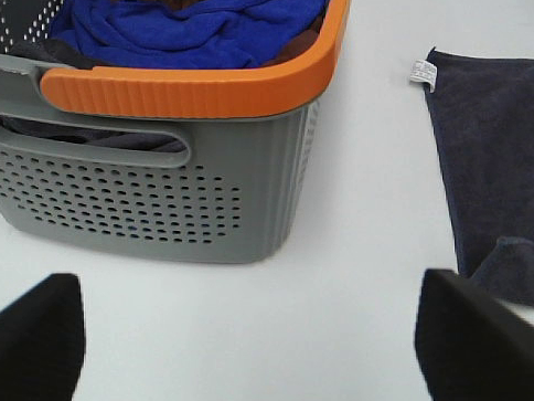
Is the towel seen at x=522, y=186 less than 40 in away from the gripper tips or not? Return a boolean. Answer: true
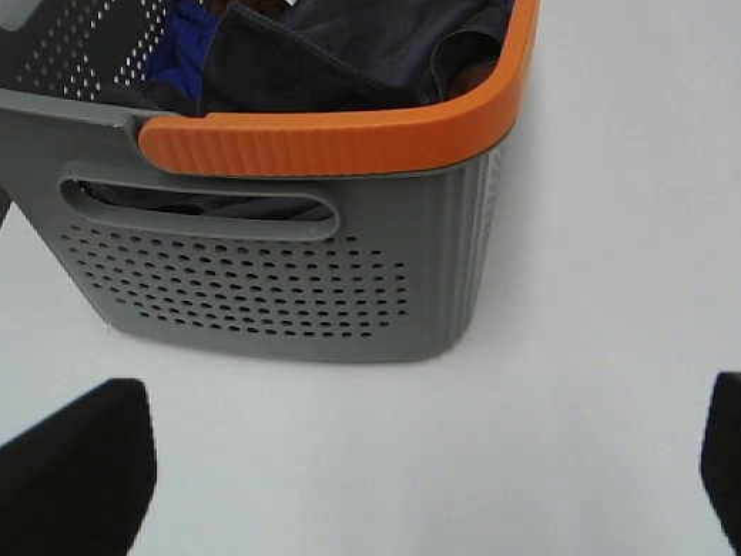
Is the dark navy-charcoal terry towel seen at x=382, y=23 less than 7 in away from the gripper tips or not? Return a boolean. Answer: false
